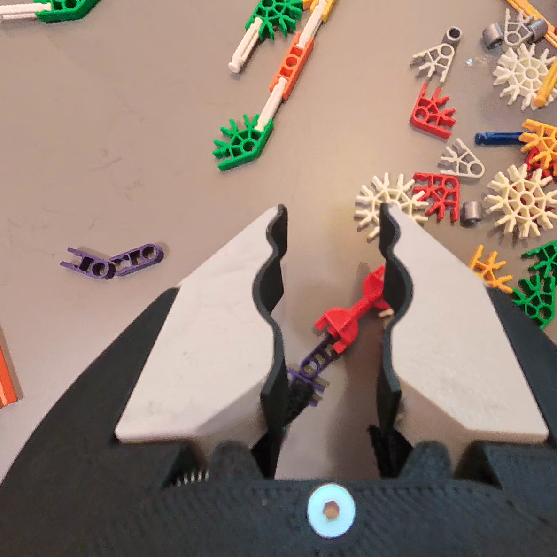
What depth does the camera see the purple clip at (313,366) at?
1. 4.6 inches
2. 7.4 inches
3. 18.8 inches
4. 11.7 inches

2.

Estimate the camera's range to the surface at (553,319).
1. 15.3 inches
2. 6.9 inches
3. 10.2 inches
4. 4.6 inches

2.

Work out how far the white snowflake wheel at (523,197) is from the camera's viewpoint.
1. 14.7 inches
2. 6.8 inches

2.

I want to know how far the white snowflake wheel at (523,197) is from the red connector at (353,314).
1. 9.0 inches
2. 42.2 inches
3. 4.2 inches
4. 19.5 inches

3.

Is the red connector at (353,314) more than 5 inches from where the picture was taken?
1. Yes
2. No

1.

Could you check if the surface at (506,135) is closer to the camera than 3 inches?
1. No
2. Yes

1.

